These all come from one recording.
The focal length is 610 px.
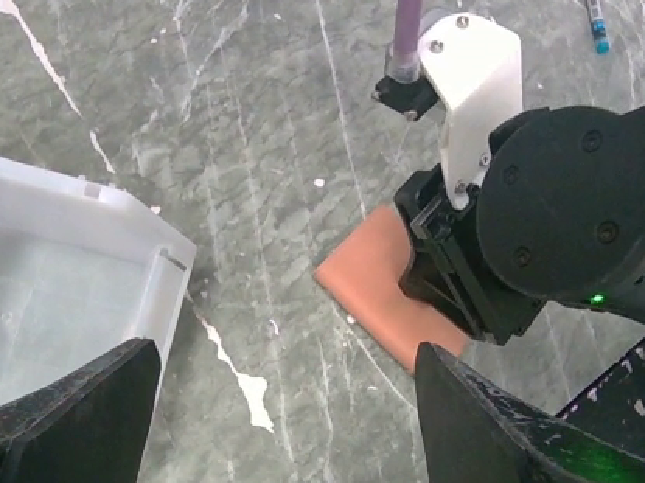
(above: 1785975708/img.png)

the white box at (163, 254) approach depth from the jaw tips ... 138mm
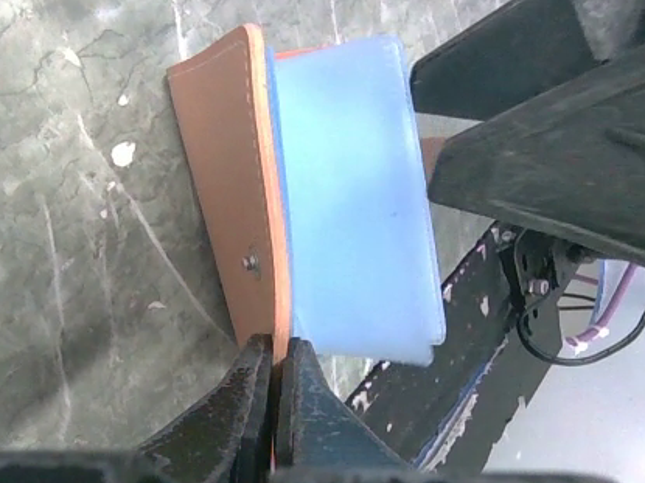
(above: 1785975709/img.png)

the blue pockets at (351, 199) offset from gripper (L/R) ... 8mm right
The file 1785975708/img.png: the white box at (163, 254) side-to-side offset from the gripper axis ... 81mm left
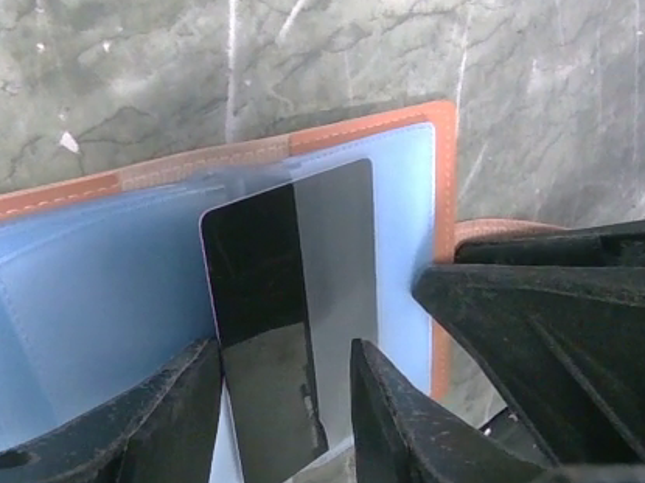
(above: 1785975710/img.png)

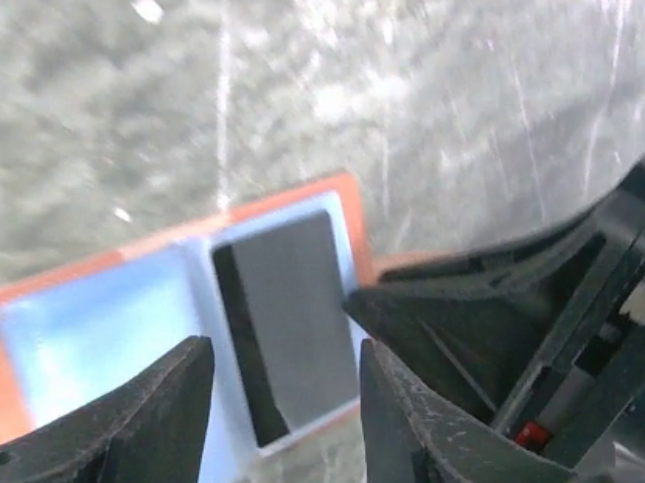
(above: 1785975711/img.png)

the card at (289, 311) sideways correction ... 10mm left
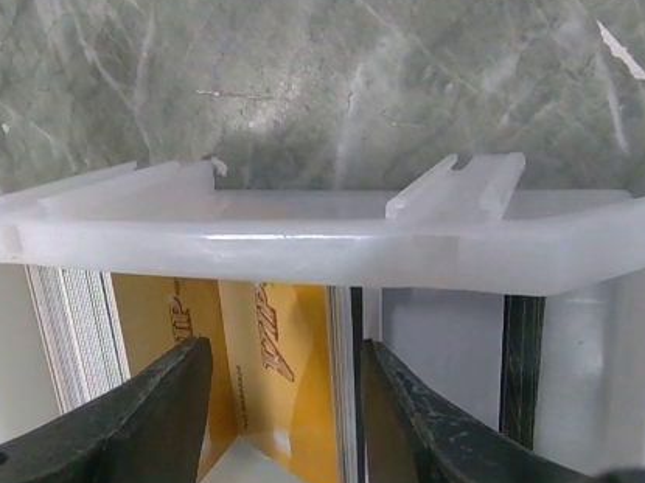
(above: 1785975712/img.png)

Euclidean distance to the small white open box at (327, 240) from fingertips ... 57mm
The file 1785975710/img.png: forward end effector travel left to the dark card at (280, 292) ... 19mm
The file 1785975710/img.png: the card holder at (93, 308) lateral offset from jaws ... 50mm left
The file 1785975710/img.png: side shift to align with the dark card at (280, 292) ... 9mm left
